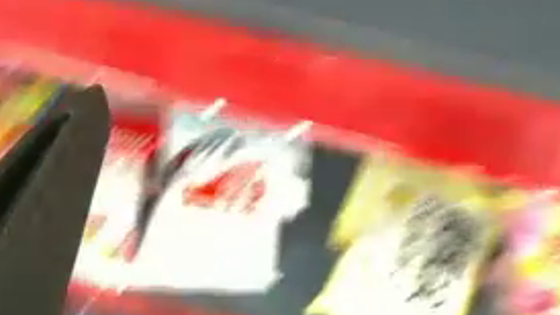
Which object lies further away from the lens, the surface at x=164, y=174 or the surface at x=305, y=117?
the surface at x=164, y=174
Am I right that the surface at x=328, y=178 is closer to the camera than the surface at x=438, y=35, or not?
no
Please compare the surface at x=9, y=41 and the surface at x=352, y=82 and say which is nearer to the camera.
It's the surface at x=352, y=82.
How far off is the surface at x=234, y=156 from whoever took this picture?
I'd estimate 70.4 cm.
